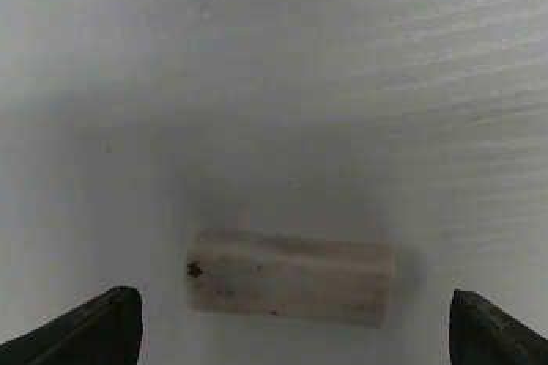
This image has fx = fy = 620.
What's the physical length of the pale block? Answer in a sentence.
That's around 5.3cm.
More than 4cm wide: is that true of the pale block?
No.
